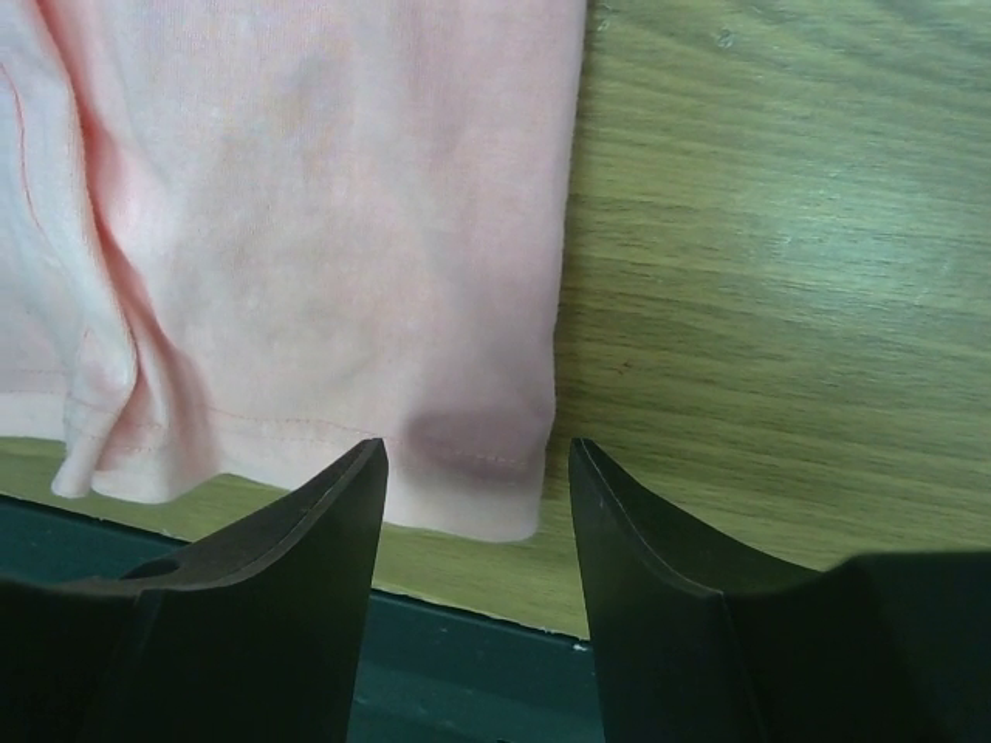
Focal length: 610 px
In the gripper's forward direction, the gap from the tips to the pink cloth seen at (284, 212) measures 4.3 cm.
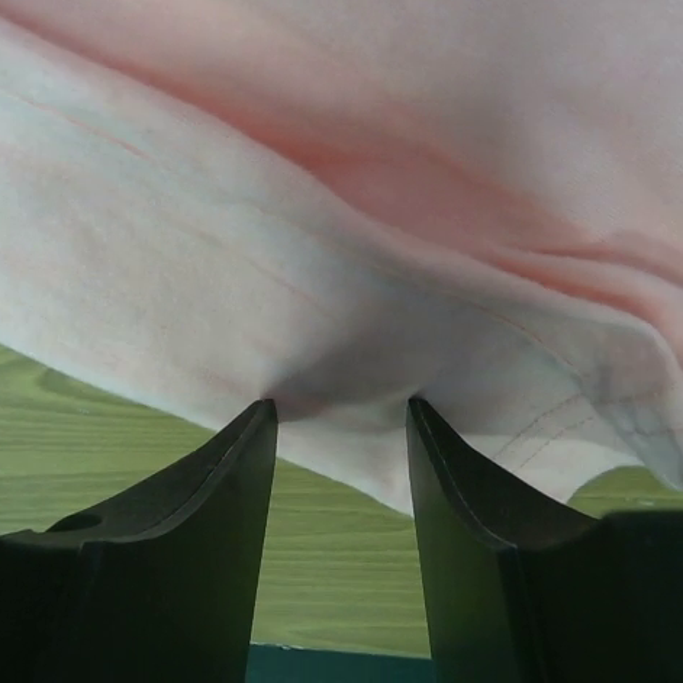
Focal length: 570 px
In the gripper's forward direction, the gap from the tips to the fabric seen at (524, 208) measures 1.7 cm.
